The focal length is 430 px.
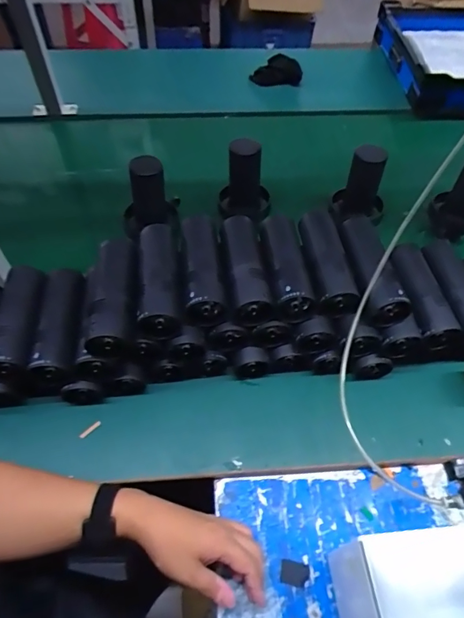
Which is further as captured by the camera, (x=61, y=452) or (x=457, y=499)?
(x=61, y=452)

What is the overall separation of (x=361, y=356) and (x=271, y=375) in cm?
13.2

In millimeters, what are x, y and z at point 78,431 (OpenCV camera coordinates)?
(-209, 167, 578)

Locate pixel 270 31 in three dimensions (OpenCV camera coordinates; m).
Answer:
(0.218, -1.554, 2.384)

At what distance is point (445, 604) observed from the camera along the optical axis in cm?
36.8

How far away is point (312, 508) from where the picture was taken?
54.9cm

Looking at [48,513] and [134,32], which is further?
[134,32]

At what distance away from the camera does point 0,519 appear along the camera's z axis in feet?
1.41

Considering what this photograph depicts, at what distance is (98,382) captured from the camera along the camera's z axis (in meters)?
0.57

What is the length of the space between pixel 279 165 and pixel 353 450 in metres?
0.81

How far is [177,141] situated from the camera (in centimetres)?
121.7

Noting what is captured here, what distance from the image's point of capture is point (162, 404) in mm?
611

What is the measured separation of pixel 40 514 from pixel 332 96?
1.18m

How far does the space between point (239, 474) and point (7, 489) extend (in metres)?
0.27

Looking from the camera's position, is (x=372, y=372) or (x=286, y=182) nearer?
(x=372, y=372)

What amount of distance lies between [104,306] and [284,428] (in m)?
0.29

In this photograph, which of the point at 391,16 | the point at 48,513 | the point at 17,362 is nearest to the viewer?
the point at 48,513

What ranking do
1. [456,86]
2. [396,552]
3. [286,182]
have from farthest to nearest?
[456,86], [286,182], [396,552]

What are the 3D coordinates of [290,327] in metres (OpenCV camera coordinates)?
(0.079, 0.025, 0.580)

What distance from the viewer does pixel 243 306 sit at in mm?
544

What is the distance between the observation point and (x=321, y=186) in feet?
2.79

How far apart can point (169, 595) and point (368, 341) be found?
907 millimetres

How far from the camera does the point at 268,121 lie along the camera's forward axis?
1.07 metres
